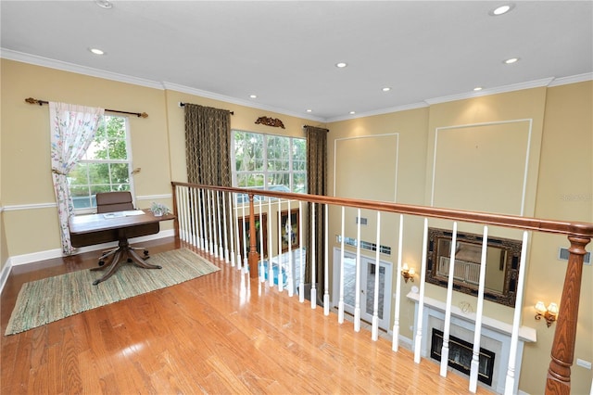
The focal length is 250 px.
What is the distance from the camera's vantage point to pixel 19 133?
2.89 meters

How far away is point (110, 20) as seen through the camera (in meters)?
2.23

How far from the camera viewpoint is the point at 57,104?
305 cm

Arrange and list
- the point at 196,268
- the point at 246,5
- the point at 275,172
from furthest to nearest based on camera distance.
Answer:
the point at 275,172
the point at 196,268
the point at 246,5

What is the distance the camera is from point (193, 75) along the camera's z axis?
355 cm

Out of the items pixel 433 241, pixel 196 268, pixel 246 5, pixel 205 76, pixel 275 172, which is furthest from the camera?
pixel 275 172

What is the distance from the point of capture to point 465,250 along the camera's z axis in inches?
181

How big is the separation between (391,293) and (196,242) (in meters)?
4.48

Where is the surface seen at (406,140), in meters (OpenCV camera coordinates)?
(2.40, -1.25, 5.39)

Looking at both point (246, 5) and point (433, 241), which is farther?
point (433, 241)

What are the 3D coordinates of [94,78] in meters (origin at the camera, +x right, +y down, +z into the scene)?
(-2.71, -1.60, 3.32)

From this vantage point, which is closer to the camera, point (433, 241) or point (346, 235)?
point (433, 241)

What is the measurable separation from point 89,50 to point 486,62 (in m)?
4.74

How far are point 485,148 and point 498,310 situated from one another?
2806mm

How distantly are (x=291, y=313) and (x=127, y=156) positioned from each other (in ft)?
11.1

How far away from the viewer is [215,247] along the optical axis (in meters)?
3.25

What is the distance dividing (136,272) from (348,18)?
3368mm

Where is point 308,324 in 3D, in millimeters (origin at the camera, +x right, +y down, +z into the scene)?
(88, 966, 1870)

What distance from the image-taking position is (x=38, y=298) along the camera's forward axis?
2.22 metres

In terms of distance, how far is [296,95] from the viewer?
457 centimetres

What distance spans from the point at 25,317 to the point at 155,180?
7.60ft

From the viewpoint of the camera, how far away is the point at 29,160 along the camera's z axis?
2959 millimetres

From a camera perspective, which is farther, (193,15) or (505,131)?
(505,131)
